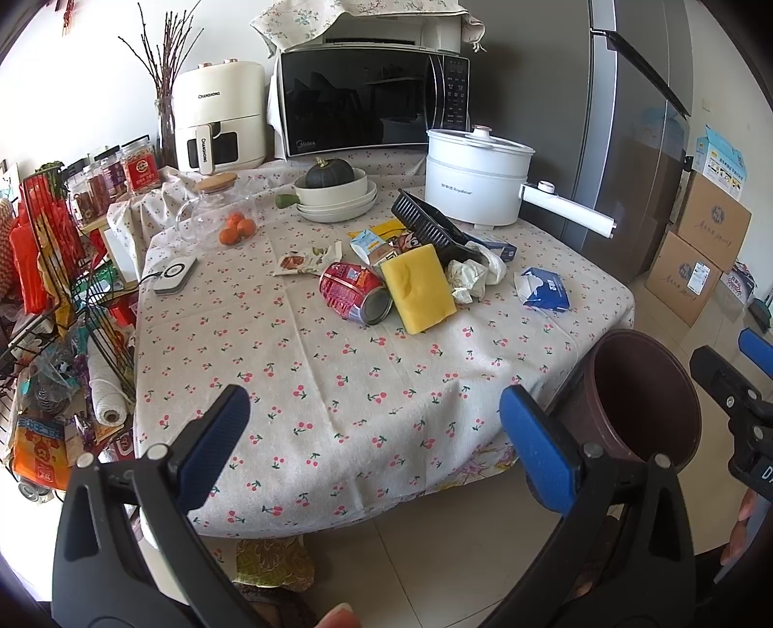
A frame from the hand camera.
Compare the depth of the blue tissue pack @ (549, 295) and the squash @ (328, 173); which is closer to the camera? The blue tissue pack.
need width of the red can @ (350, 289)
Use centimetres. About 6.6cm.
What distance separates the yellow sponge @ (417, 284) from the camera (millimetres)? About 322mm.
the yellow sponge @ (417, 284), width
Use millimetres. About 64mm.
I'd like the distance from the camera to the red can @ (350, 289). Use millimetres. About 349mm.
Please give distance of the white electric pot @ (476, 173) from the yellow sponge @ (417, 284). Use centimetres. About 31.6cm.
